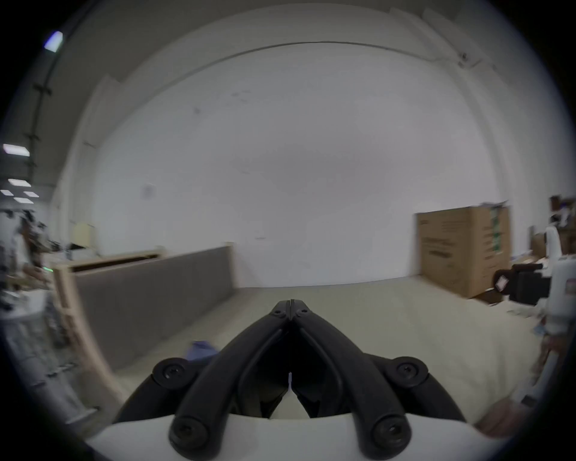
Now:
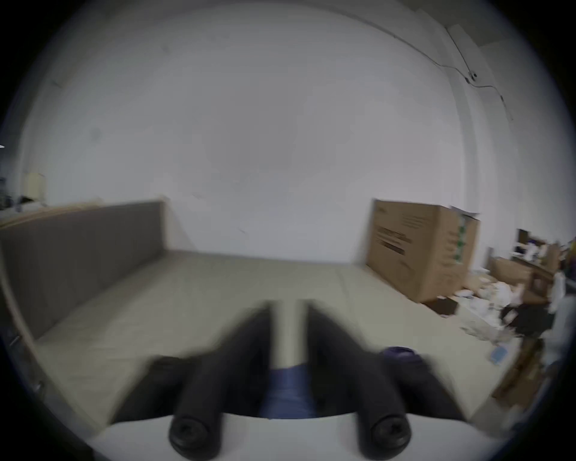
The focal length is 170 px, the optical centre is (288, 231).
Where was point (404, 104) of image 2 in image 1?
[418, 113]
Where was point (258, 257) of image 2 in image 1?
[321, 285]
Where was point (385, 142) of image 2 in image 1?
[412, 156]
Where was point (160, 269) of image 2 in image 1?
[234, 305]
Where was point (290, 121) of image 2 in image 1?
[328, 159]
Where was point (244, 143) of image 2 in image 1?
[292, 186]
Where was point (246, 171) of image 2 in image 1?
[300, 211]
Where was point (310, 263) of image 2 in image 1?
[369, 283]
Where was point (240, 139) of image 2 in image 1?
[288, 183]
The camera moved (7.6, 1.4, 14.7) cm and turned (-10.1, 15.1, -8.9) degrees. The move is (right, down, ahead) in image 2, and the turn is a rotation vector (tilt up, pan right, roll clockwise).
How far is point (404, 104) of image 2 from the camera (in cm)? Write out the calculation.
Same point in image 1: (418, 113)
Lens distortion: too large to triangulate
Depth ≈ 104.4 cm
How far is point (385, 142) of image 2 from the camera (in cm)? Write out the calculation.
Same point in image 1: (412, 156)
Lens distortion: too large to triangulate
Depth ≈ 110.1 cm
